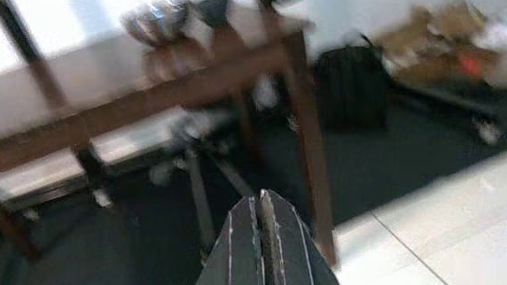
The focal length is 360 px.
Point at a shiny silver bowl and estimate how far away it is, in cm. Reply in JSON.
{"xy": [154, 24], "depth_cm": 76.7}
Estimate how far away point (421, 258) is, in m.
0.916
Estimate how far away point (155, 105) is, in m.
0.617
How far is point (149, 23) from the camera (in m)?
0.765
